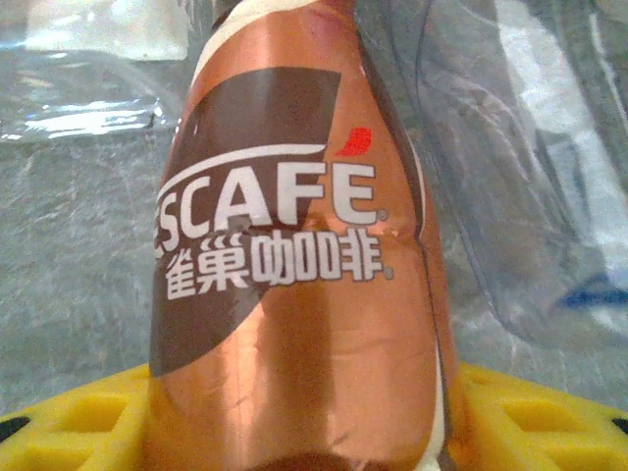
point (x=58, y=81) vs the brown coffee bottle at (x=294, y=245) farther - Point (x=58, y=81).
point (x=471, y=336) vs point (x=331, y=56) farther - Point (x=471, y=336).
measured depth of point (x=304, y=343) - 59 millimetres.
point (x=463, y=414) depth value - 68 millimetres.
